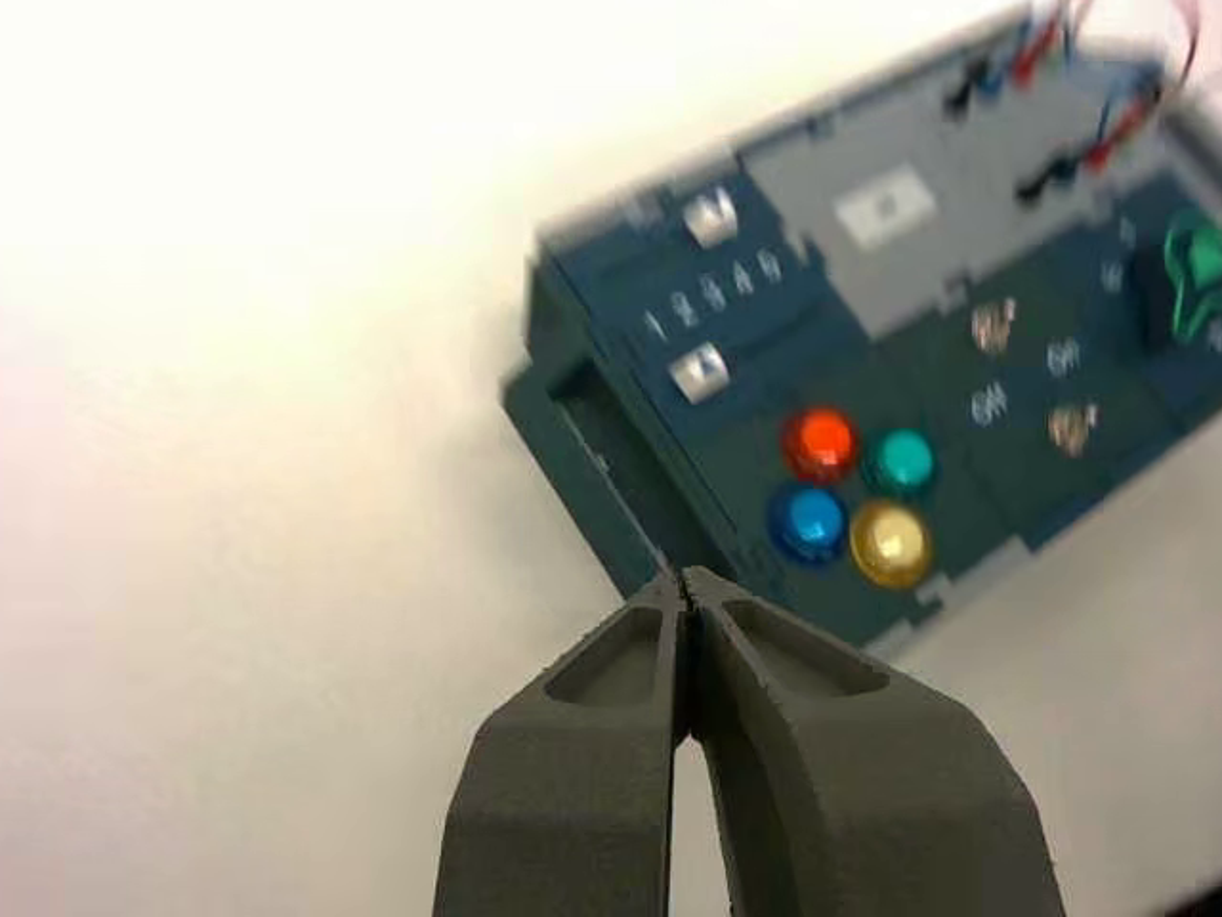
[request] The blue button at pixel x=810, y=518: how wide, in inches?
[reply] 1.0 inches
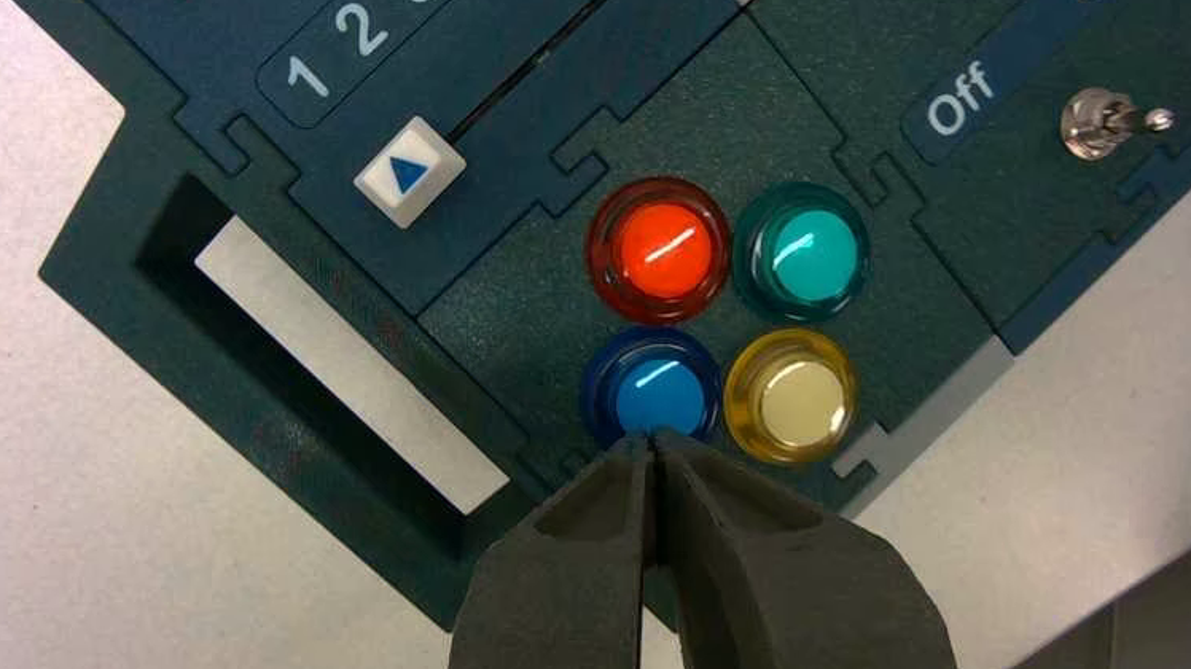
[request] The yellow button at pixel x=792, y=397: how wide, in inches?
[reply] 1.2 inches
